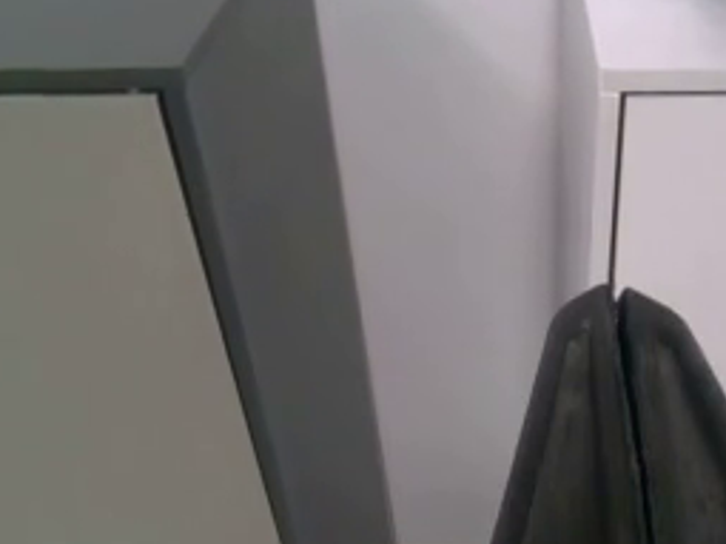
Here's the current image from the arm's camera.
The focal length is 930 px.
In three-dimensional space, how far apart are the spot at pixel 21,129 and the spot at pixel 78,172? 24 mm
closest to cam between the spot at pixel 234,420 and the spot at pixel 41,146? the spot at pixel 41,146
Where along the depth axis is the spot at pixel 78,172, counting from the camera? 393 mm
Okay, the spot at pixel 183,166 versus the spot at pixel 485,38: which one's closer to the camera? the spot at pixel 183,166
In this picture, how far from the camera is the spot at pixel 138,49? 378 mm
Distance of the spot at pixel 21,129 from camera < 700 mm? yes
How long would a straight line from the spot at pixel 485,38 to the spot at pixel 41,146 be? 305 mm
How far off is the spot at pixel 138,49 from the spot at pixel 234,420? 176 mm
